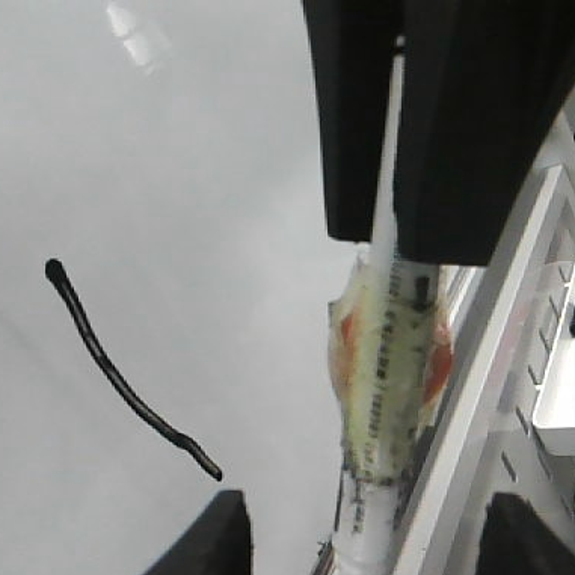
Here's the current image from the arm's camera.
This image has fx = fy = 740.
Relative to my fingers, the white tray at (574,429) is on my right.
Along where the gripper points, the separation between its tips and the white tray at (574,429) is 0.321 meters.
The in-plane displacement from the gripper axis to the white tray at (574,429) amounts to 0.136 meters right and 0.151 meters down.
